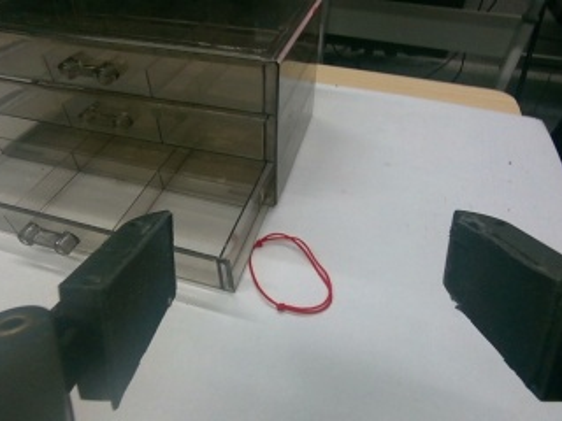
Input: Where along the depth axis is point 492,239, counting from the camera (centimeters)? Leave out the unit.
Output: 8.0
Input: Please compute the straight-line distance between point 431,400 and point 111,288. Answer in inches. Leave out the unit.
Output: 6.6
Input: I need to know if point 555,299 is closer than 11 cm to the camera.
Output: yes
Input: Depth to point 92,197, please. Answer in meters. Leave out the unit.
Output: 0.270
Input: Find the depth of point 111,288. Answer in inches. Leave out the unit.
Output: 2.5
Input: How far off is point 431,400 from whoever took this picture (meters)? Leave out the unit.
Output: 0.178
